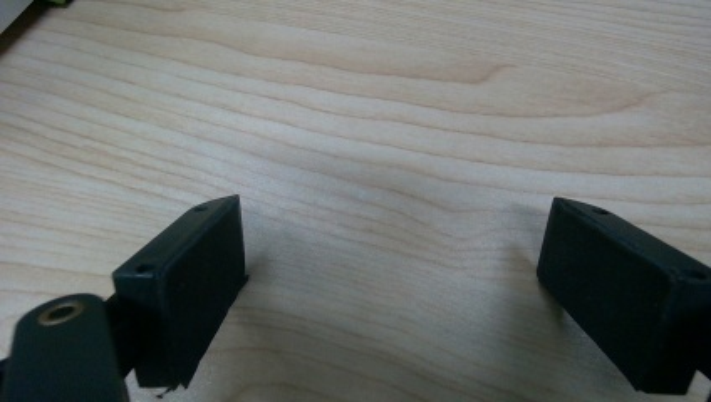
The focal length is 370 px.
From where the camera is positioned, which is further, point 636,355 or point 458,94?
point 458,94

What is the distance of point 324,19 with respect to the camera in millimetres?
150

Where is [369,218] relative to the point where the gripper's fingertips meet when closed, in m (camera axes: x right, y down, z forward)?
(-0.004, -0.001, -0.004)

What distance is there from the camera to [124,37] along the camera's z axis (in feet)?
0.479

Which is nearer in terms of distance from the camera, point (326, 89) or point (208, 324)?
point (208, 324)

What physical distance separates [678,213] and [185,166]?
15.2 centimetres

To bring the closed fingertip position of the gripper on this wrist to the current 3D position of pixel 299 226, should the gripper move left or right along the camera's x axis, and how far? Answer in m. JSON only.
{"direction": "left", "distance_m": 0.025}

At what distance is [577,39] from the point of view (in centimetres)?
14.3

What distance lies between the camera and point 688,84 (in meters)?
0.132

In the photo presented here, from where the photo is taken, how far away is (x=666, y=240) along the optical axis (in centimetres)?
10.4

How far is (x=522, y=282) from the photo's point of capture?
0.326 ft

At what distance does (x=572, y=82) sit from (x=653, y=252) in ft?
0.301

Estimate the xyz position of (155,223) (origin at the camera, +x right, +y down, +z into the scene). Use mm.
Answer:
(-59, 7, 108)

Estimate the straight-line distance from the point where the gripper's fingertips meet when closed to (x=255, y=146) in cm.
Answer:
4.9

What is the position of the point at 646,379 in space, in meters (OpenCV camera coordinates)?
(0.050, 0.031, 0.062)

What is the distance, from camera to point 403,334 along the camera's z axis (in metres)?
0.093

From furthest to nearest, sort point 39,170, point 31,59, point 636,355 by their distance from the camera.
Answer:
point 31,59 > point 39,170 > point 636,355

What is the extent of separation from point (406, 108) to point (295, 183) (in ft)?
0.156

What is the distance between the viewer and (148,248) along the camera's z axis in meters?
0.064

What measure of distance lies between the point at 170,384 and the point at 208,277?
0.019 m

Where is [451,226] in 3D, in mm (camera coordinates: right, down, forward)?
(28, 8, 107)

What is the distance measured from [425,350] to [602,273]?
0.044 metres

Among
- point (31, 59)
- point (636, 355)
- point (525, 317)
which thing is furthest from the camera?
point (31, 59)

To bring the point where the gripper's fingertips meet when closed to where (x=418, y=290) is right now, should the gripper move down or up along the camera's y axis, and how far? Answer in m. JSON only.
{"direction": "down", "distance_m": 0.018}

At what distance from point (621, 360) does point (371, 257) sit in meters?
0.059

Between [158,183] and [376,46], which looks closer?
[158,183]

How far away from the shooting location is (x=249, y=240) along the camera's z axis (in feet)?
0.347
